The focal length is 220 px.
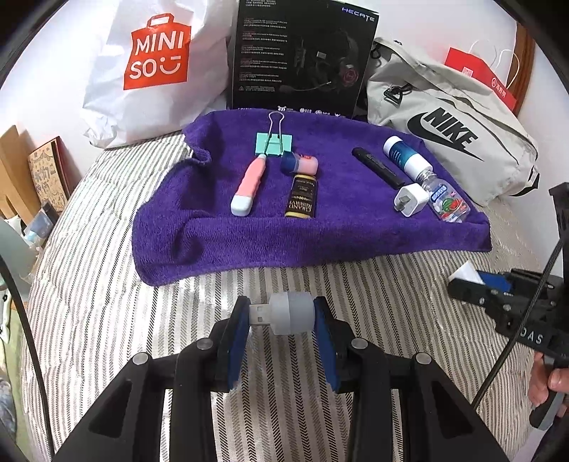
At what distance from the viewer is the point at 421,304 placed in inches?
6.00

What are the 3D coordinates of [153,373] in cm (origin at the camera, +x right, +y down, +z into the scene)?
(-4.8, 4.8, 6.2)

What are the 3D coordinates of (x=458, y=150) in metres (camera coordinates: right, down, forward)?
(0.286, -0.156, 0.241)

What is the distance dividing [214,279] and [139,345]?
0.073 metres

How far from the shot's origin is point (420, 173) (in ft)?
0.753

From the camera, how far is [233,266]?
0.507 ft

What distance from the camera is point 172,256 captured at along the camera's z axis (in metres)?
0.129

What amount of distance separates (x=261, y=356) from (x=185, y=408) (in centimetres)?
8.2

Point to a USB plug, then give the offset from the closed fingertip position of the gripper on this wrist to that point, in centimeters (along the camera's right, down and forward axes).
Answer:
[285,315], offset (0.2, -0.1, -2.8)

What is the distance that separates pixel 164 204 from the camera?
13.0 cm

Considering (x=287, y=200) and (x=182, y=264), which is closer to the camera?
(x=182, y=264)

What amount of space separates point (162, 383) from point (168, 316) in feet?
0.242

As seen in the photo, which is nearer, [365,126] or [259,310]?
[259,310]

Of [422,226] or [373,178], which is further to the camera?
[373,178]

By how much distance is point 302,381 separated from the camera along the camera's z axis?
4.54 inches

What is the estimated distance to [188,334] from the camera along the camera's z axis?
0.124m

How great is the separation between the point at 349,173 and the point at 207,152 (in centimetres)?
15.9

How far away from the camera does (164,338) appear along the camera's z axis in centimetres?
12.0
